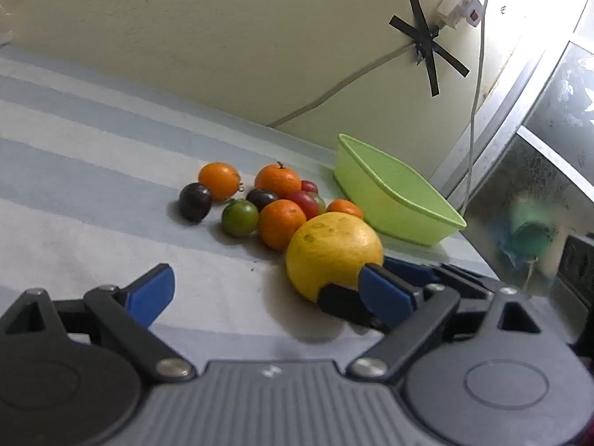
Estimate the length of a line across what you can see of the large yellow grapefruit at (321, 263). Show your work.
Actual size ≈ 6.4 cm
Edge pixels: (296, 289), (364, 222)
Apparent size = √((364 - 296)² + (289 - 222)²) = 95 px
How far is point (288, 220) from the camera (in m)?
0.24
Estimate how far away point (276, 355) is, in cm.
17.3
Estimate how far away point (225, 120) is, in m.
0.46
